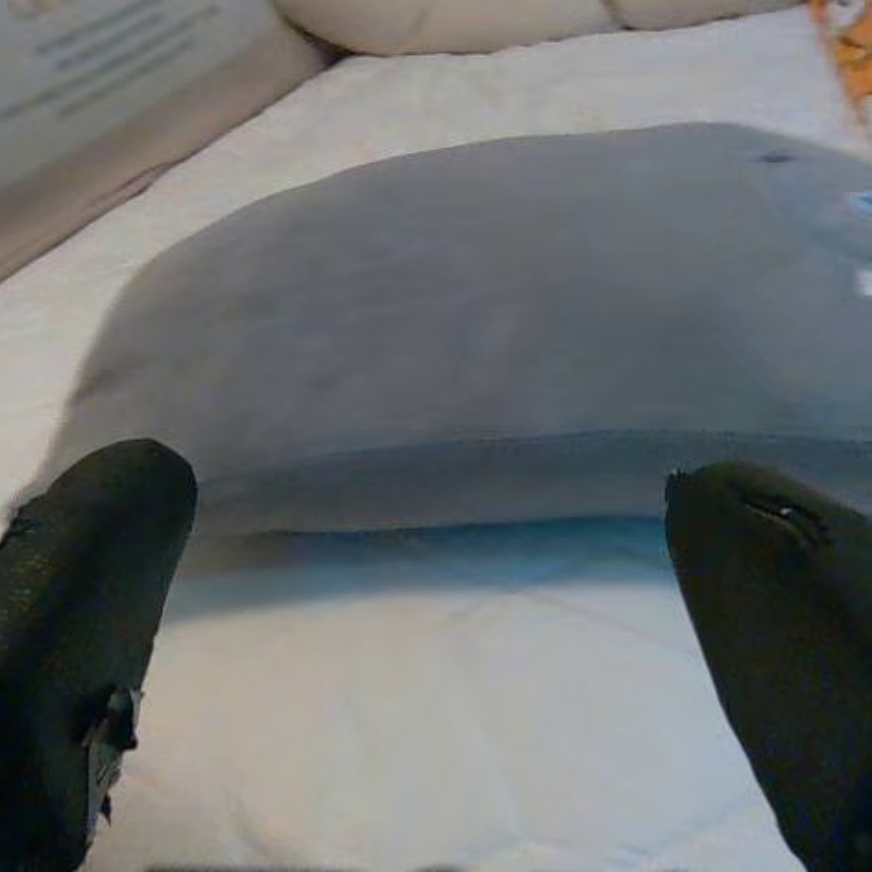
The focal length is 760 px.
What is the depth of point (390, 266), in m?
0.294
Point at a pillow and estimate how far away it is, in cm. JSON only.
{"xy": [512, 327], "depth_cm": 27.1}
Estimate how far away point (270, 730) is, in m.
0.311
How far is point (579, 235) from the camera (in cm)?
28.2
